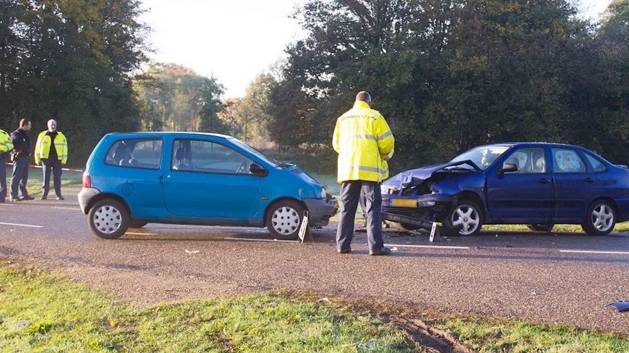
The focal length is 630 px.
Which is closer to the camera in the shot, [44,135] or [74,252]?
[74,252]

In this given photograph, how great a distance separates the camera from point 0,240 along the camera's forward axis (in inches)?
364

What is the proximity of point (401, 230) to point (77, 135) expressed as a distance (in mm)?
31851

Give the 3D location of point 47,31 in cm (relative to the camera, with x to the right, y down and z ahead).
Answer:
(-1588, -865, 3798)

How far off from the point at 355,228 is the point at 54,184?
889 centimetres

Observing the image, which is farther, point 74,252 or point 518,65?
point 518,65

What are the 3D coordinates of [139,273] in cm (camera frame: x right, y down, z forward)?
(-191, 106, 696)

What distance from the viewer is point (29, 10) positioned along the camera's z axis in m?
37.6

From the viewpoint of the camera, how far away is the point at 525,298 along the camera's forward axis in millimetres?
5861

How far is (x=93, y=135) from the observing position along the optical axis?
39.0 meters

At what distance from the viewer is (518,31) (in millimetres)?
34422

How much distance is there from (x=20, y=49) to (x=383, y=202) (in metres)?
33.6

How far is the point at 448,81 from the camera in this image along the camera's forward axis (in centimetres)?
3444

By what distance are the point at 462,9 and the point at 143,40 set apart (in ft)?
76.7

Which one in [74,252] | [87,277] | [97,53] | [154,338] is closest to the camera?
[154,338]

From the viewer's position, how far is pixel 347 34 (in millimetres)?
37725

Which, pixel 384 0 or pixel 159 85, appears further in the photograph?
pixel 159 85

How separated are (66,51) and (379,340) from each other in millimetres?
38250

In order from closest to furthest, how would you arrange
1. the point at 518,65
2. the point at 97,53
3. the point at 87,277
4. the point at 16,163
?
the point at 87,277 → the point at 16,163 → the point at 518,65 → the point at 97,53

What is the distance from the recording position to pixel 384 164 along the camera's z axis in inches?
338

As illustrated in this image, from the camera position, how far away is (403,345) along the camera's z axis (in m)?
4.39

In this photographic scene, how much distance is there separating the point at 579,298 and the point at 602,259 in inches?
99.2

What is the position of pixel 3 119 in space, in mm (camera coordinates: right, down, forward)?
(-18372, -3398, 37792)
